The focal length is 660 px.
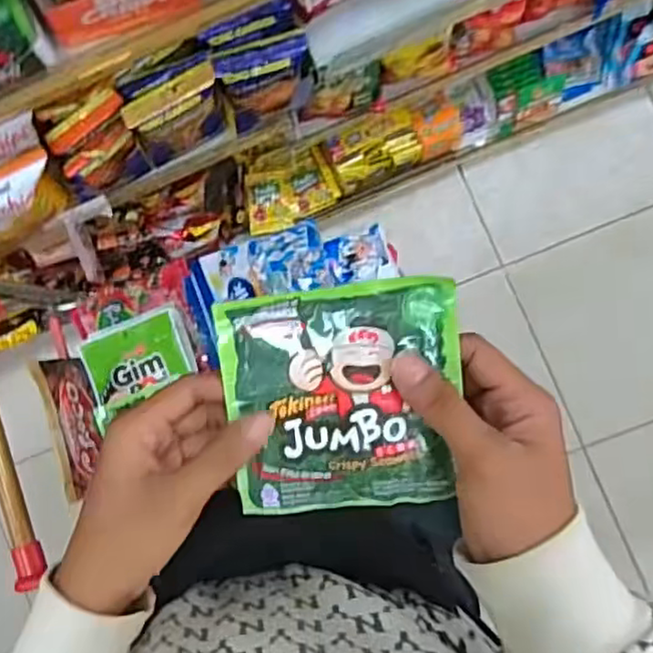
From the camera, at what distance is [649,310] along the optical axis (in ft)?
5.201

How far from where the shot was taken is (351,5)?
82.1 centimetres

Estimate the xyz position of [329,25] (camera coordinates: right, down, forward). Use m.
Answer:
(-0.012, -0.345, 0.819)

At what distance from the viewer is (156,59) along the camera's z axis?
826 mm

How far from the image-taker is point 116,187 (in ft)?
2.985

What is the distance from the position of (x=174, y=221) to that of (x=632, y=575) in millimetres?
1169

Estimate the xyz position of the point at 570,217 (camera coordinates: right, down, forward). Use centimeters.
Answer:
(49.6, -22.4, 161.1)

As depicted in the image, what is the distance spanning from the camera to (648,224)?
157.6 centimetres

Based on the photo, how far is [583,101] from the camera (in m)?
1.400

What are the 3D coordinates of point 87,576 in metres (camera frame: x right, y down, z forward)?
(-0.118, 0.123, 0.297)

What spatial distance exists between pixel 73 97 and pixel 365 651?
0.703 meters

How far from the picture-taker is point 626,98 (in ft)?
5.146

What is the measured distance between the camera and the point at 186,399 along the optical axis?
0.340 meters

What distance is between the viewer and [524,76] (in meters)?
1.331
